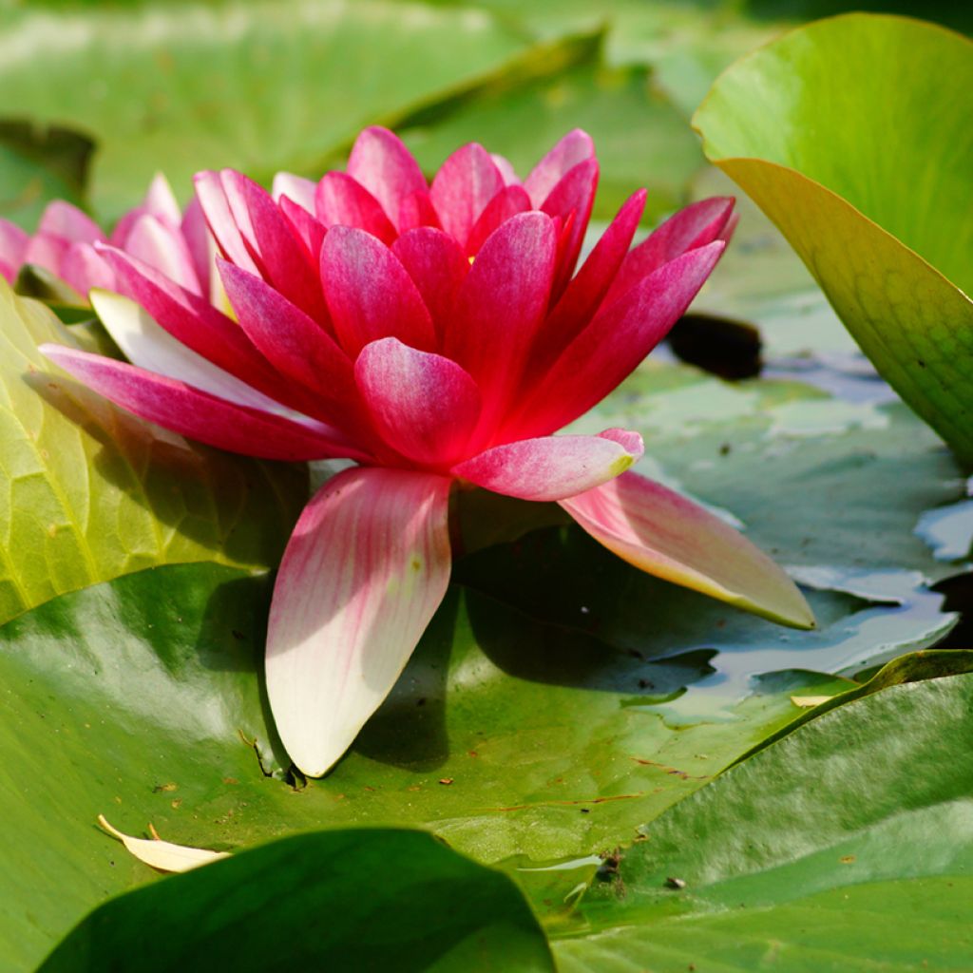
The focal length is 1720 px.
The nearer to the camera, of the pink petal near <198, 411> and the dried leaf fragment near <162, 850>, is the dried leaf fragment.
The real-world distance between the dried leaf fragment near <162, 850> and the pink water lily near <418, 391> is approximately 0.08 m.
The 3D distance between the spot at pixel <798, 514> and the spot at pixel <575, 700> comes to 0.09 m.
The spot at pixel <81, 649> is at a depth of 0.26 m.
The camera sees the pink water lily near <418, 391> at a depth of 0.27 m.
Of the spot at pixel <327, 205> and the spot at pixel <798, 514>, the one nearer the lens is the spot at pixel <327, 205>.
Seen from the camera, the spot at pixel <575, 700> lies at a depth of 0.28 m.
